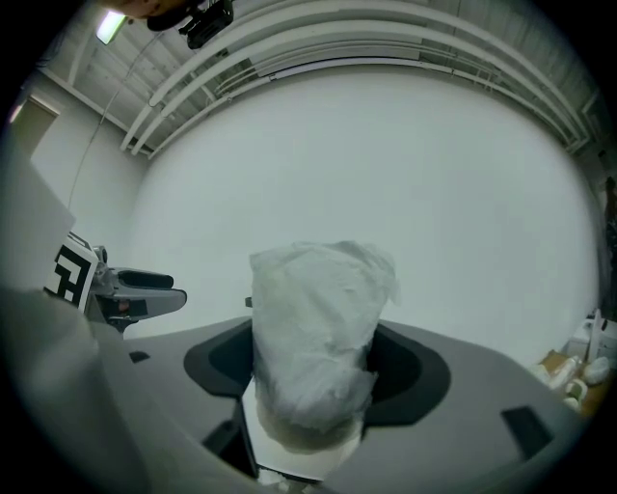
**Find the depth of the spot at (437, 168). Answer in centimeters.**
~38.0 centimeters.

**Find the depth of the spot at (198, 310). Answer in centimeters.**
~49.0 centimeters.

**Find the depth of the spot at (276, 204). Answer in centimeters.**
~48.8 centimeters.

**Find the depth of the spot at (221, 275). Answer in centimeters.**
~49.0 centimeters.

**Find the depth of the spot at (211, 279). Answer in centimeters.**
~49.9 centimeters.

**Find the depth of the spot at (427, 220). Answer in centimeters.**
~36.1 centimeters.

